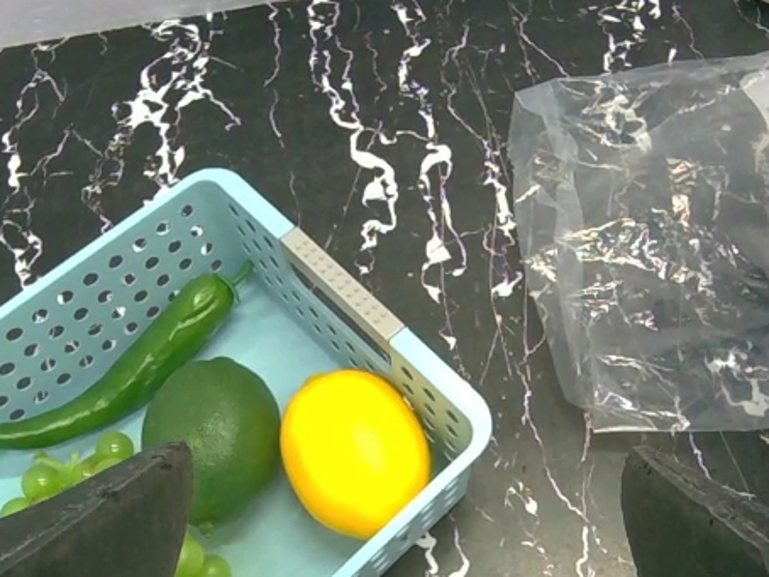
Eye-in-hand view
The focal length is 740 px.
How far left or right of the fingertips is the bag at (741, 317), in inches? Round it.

7 in right.

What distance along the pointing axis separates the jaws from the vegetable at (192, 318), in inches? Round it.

8 in.

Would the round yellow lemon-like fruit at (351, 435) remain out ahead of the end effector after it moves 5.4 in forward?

No.

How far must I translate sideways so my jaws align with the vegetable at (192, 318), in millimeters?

119 mm left.

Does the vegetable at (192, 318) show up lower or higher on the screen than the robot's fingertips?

Higher.

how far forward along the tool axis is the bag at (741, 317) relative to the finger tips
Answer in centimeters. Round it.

21 cm.

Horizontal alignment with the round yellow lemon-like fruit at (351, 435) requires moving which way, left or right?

Left.

